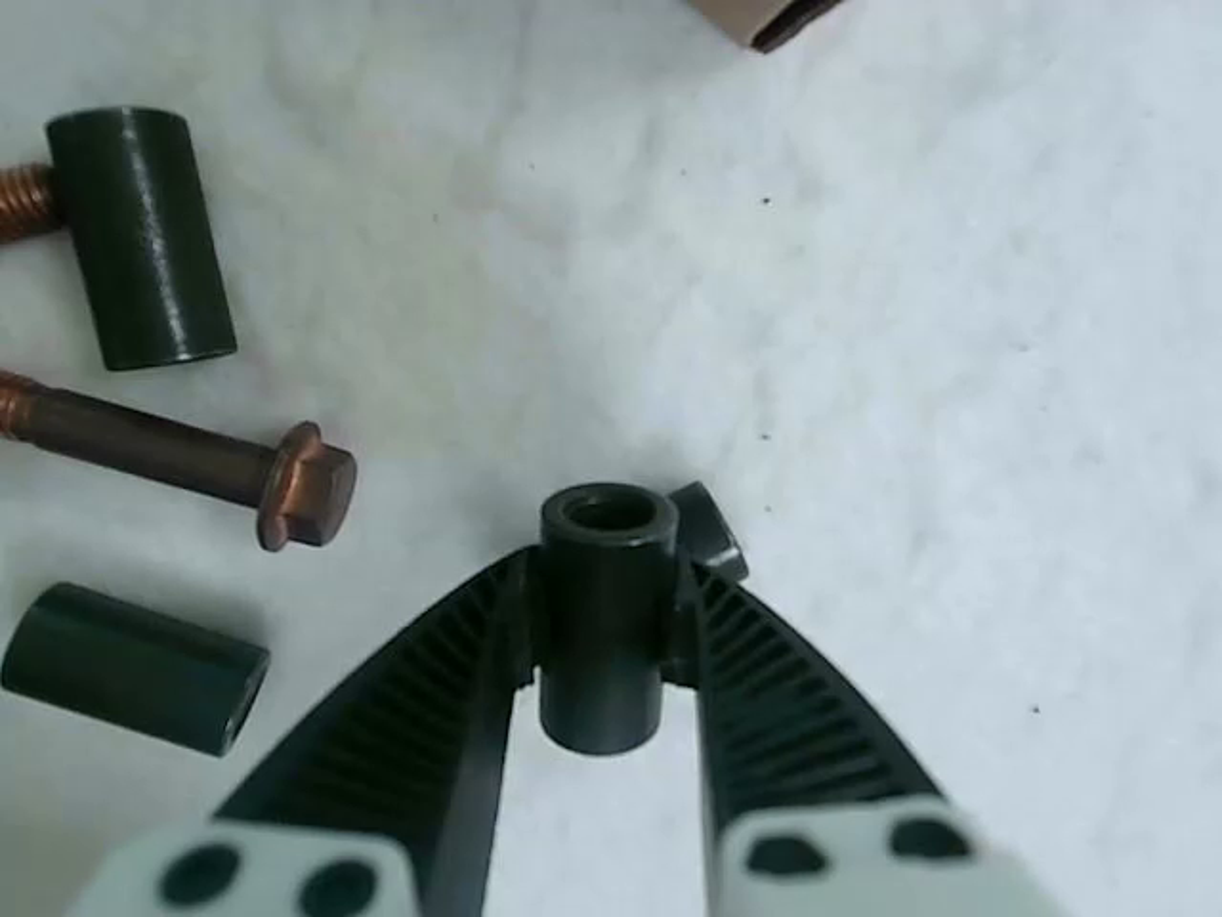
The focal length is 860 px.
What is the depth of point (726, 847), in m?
0.074
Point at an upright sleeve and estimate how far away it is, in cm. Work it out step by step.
Pixel: (604, 661)
Opposite edges: (607, 755), (610, 484)
Apparent span = √((610 − 607)² + (755 − 484)²) = 271 px
Real span ≈ 4.0 cm
Distance from the camera = focal length × real span / apparent span = 860 × 4.0 / 271 = 12.7 cm
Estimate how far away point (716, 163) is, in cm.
13.7
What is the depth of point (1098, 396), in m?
0.151
